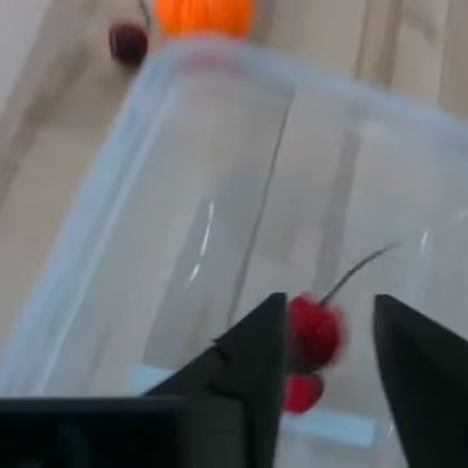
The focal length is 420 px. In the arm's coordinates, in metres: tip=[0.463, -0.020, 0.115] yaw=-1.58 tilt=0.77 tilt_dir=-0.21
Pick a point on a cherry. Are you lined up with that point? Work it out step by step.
Cherry: at (313, 330)
Going straight down, the gripper lands at: (318, 322)
Error right in the picture ~ -0.002 m
Error up in the picture ~ -0.002 m
Picture right, in the arm's axes = (cos(yaw), sin(yaw)) = (cos(-1.58), sin(-1.58)) = (-0.009, -1.000)
Picture up, in the arm's axes = (-sin(yaw), cos(yaw)) = (1.000, -0.009)
Move = error right * picture right + error up * picture up = -0.002 * (-0.009, -1.000) + (-0.002) * (1.000, -0.009) = (-0.002, 0.002) m
Target = tip + move = (0.463, -0.020) + (-0.002, 0.002) = (0.461, -0.018) m
Length of the move = sqrt((-0.002)**2 + 0.002**2) = 0.003 m
Lined up (within 0.02 m)? 0.003 < 0.02, so yes
